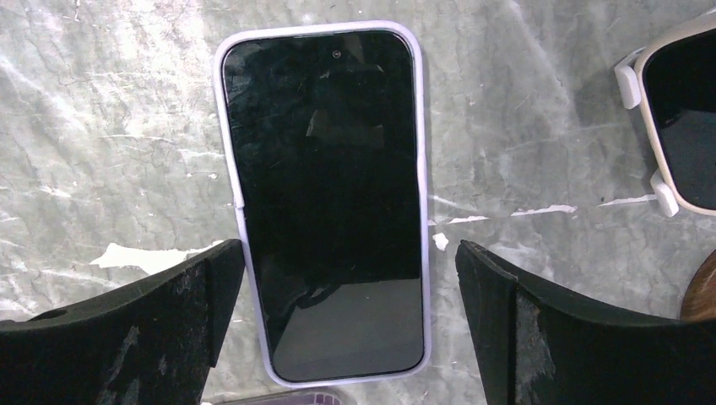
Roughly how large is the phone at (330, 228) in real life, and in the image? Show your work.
True span ≈ 15.8 cm
Edge pixels: (313, 26), (344, 382)
Span in pixels = sqrt((344 - 313)^2 + (382 - 26)^2) = 357 px
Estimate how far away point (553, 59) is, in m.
0.15
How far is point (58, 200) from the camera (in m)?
0.15
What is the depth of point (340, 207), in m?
0.15
